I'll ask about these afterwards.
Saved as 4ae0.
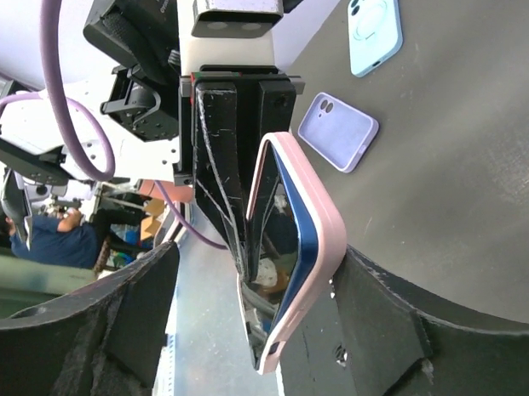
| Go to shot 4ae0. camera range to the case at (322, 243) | 118 millimetres |
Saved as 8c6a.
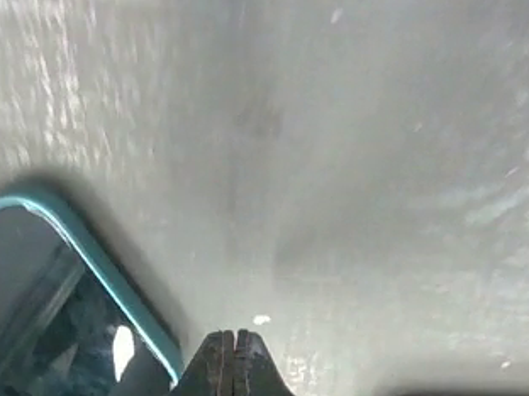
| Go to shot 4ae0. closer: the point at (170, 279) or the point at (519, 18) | the point at (170, 279) |
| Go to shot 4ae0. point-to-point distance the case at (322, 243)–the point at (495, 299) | 219 millimetres |
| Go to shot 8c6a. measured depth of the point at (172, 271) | 166 millimetres |
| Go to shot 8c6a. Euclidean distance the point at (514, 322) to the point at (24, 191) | 122 millimetres |
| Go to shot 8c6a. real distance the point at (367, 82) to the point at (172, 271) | 67 millimetres |
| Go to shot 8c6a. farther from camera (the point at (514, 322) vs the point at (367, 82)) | the point at (514, 322) |
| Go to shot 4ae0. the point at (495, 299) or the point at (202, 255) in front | the point at (495, 299) |
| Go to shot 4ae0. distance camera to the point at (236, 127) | 199 millimetres |
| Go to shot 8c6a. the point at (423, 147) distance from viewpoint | 142 millimetres |
